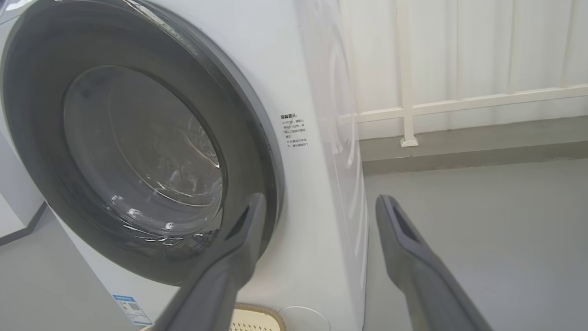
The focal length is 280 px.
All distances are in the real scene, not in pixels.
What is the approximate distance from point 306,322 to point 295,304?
5.3 cm

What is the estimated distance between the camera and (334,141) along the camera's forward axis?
42.4 cm

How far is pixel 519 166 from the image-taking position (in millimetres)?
1011

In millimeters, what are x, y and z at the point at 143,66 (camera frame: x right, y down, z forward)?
(-193, -126, 373)

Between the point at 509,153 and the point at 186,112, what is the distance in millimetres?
1149

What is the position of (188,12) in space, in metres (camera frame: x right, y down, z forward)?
(-0.125, -0.181, 0.344)

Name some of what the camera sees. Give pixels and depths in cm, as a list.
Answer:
- white railing (462, 103): 114.1 cm

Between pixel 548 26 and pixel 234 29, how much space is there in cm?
124.1

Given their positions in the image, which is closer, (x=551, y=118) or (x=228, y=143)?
(x=228, y=143)

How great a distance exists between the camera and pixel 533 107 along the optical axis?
1.122 m

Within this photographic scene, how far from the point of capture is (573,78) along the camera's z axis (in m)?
1.001

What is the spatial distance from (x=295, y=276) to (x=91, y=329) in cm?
69.1

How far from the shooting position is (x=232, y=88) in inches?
13.22

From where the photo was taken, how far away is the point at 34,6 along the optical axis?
1.190 feet

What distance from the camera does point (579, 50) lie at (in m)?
0.962

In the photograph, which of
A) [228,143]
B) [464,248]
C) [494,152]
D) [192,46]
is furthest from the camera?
[494,152]

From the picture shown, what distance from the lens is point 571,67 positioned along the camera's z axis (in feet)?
3.249

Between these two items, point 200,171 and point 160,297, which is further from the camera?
point 160,297
